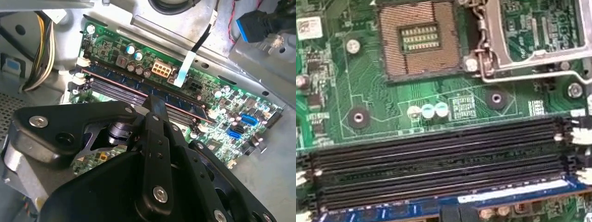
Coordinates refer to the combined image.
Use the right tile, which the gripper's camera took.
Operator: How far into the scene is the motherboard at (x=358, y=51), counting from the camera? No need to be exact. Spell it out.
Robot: twenty-one centimetres
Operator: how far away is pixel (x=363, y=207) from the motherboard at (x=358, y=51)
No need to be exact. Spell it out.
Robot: eight centimetres
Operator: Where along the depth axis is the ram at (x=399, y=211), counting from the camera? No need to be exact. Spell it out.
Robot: twenty centimetres
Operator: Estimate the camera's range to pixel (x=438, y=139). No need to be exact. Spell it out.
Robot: twenty-one centimetres
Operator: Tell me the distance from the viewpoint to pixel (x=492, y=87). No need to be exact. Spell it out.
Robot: twenty-two centimetres
